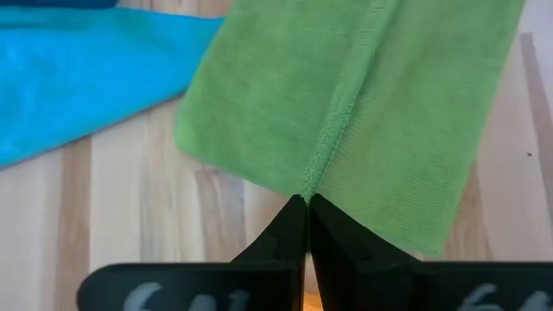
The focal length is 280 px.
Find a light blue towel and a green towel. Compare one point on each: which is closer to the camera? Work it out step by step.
Light blue towel: at (95, 64), depth ≈ 22.9 cm
Green towel: at (315, 69), depth ≈ 20.3 cm
Comparison: 20.3 < 22.9
Closer to the camera: green towel
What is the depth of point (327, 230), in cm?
7.5
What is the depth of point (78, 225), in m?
0.229
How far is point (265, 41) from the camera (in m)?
0.212
